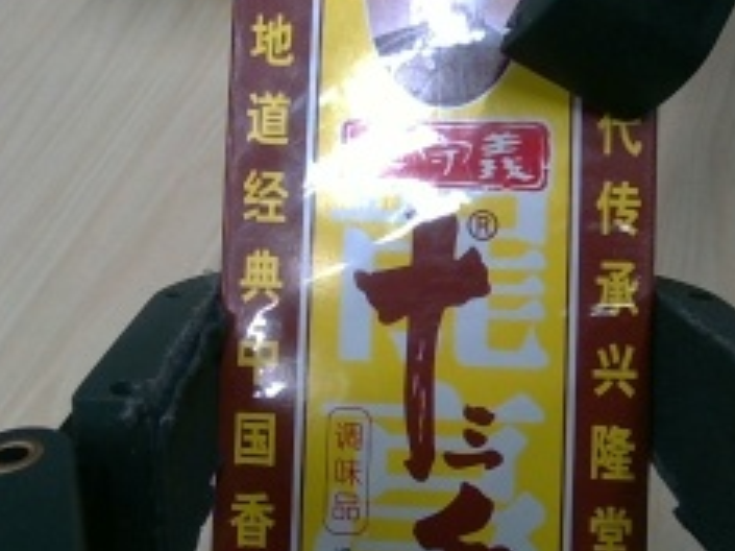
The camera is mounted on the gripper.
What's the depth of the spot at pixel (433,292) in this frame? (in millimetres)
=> About 82 mm.
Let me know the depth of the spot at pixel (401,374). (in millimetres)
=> That's 82 mm.
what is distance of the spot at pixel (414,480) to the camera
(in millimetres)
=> 81 mm.
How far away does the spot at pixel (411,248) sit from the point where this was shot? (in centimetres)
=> About 8.2 cm.
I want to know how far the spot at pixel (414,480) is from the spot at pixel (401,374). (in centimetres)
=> Close to 1.3 cm.
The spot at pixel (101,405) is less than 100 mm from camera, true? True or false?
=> true
